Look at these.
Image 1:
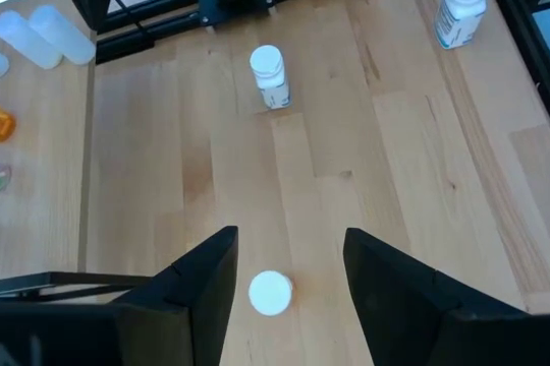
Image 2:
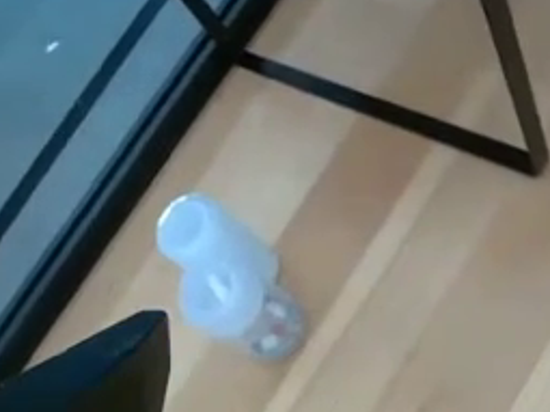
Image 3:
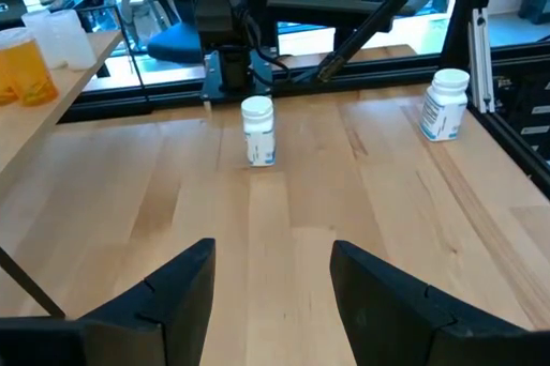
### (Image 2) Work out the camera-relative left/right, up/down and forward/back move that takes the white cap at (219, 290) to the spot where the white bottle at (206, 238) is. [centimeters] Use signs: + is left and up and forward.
[0.7, 2.1, 1.3]

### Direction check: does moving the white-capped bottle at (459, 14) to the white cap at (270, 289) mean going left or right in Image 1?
left

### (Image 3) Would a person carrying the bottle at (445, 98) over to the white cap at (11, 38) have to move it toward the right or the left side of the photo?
left

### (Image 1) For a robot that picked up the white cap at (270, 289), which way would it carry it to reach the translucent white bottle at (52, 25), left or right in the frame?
left

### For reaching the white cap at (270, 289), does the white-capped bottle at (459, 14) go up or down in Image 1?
down

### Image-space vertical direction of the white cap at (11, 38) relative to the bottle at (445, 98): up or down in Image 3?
up

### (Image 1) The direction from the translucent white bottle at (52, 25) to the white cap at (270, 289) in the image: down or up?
down

